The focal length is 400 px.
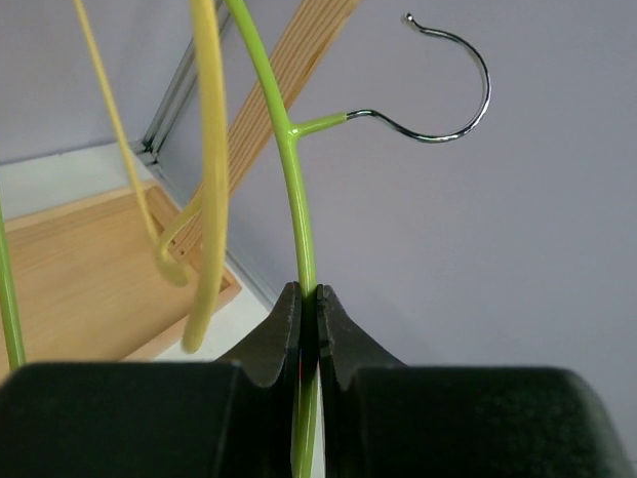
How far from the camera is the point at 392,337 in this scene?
70.8 cm

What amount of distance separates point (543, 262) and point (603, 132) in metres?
0.176

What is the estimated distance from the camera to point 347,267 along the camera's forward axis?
2.280 ft

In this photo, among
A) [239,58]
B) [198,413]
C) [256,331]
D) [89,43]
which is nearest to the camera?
[198,413]

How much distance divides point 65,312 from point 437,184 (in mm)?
524

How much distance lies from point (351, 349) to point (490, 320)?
1.938 feet

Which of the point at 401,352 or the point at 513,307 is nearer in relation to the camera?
the point at 513,307

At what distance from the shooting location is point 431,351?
0.680 meters

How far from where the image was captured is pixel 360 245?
2.184 ft

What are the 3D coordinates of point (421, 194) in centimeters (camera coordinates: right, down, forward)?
(14.9, -6.5, 58.4)

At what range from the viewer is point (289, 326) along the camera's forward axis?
9.9 centimetres

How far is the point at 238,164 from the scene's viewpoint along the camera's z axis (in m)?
0.509

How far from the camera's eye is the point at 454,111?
520 millimetres

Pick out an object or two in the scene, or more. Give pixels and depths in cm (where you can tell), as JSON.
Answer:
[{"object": "hook", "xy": [487, 85], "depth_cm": 48.4}, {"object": "yellow hanger", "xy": [209, 177]}, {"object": "green hanger", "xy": [300, 208]}]

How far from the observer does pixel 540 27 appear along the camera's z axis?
448mm

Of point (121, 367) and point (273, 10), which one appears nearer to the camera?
point (121, 367)

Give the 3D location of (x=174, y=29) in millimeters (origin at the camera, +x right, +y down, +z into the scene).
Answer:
(-215, -315, 597)

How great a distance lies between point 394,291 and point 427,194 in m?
0.180
